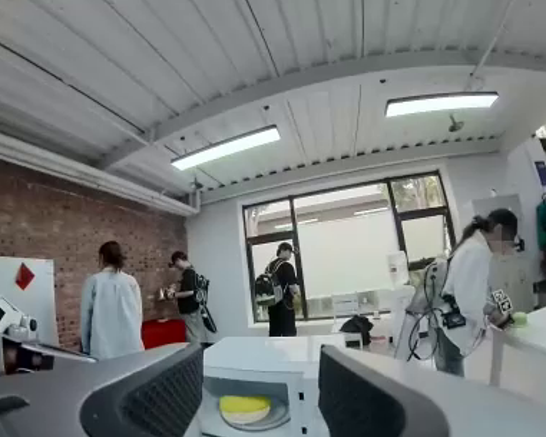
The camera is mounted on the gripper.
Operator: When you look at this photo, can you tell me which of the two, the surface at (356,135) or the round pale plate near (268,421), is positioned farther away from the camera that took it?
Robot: the surface at (356,135)
